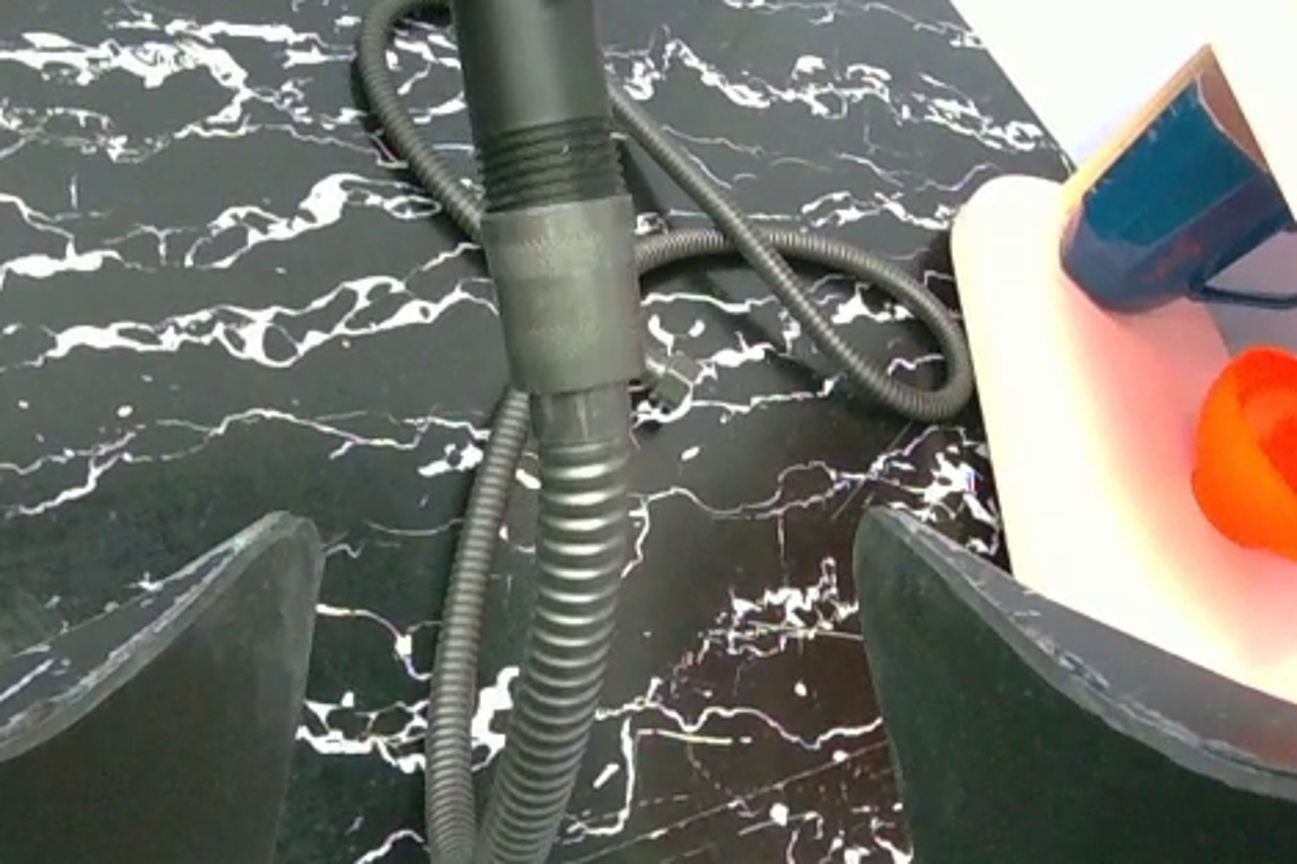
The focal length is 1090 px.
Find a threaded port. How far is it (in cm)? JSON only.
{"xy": [542, 164], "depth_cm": 14.8}
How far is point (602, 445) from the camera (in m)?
0.161
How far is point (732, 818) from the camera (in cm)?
36.0
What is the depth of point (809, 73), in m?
0.655
